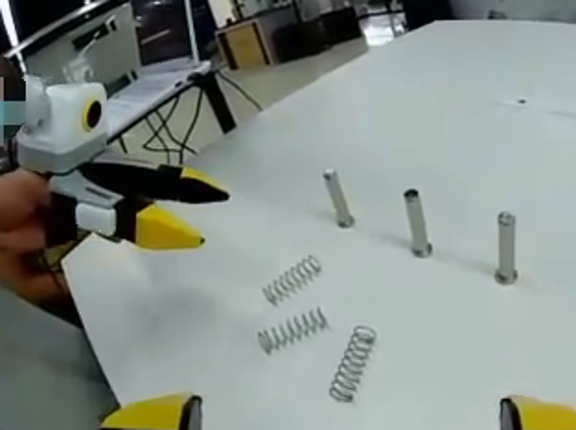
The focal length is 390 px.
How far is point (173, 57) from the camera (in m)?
0.592
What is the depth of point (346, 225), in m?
0.374
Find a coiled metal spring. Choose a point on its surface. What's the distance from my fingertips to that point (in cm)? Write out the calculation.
Where the fingertips would meet: pixel (355, 412), depth ≈ 12.5 cm
Coiled metal spring: pixel (276, 337), depth ≈ 28.6 cm
Forward = object depth - fingertip depth = 28.6 - 12.5 = 16.1 cm
Right of the fingertips ≈ -5.5 cm
Down from the fingertips ≈ 1.6 cm
Straight-line distance = √(forward² + right² + down²) = √(16.1² + (-5.5)² + 1.6²) = 17.1 cm
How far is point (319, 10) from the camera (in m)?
4.831
